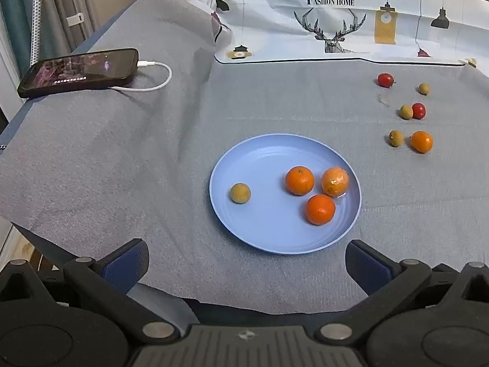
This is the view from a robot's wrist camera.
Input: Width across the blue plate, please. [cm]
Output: Looks like 19.6 centimetres.
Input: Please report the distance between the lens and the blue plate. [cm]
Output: 37.3 centimetres or so.
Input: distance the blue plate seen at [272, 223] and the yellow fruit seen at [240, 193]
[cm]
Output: About 5.5 centimetres.
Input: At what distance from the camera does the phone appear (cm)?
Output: Estimated at 32.7 centimetres.
